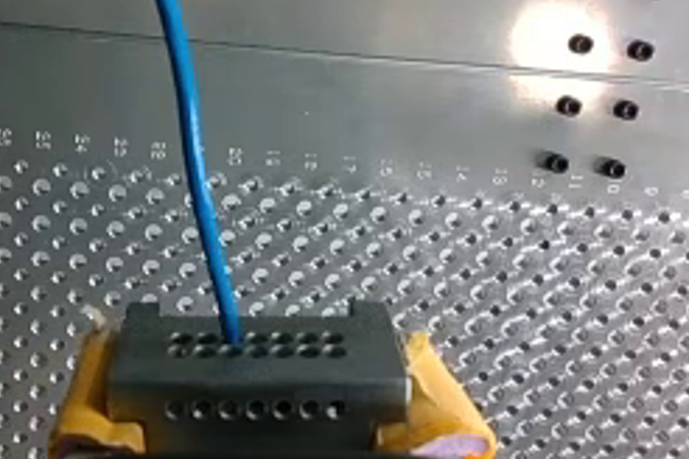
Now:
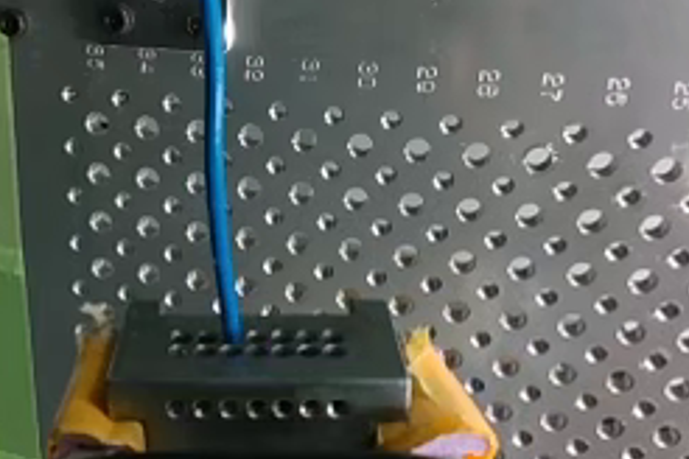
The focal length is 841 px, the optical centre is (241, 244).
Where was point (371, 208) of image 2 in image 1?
out of view
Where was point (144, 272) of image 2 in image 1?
out of view
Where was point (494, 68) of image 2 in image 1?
out of view
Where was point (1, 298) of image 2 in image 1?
out of view
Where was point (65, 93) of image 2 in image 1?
out of view
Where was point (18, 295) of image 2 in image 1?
out of view
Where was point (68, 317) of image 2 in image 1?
out of view
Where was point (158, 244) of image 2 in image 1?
out of view
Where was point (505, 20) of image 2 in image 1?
out of view
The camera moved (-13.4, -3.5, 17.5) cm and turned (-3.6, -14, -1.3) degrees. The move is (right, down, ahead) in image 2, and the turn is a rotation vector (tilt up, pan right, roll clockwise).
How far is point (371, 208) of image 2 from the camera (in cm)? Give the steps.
Match in image 1: out of view, so can't triangulate
Depth by eye ≈ 30.7 cm
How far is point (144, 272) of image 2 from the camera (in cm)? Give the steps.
Match in image 1: out of view, so can't triangulate
Depth by eye ≈ 33.9 cm
